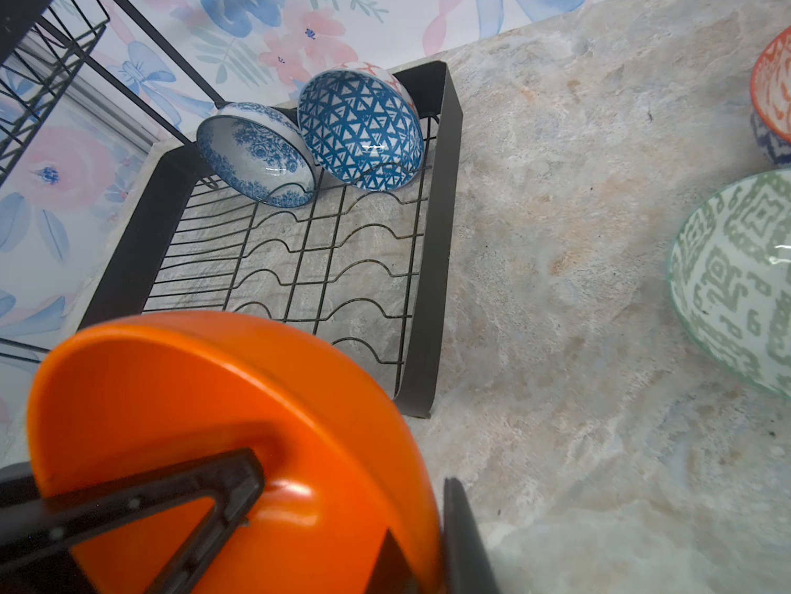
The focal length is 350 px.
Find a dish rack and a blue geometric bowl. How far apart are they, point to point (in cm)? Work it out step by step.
Dish rack: at (347, 278), depth ~ 34.4 cm
Blue geometric bowl: at (360, 125), depth ~ 36.6 cm
Gap across the image ~ 15.1 cm
Depth gap = 36.6 - 34.4 = 2.2 cm
Straight-line distance = sqrt(gap across the image**2 + depth gap**2) = sqrt(15.1**2 + 2.2**2) = 15.3 cm
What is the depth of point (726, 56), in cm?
28.7
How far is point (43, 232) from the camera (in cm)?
56.6
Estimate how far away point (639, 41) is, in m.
0.327
